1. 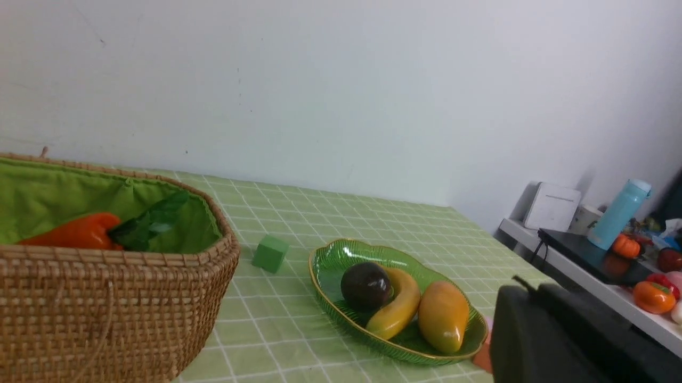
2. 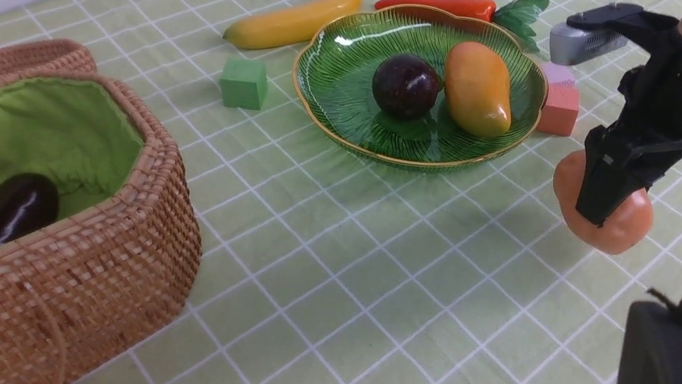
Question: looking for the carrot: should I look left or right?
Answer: right

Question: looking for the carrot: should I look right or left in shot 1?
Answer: left

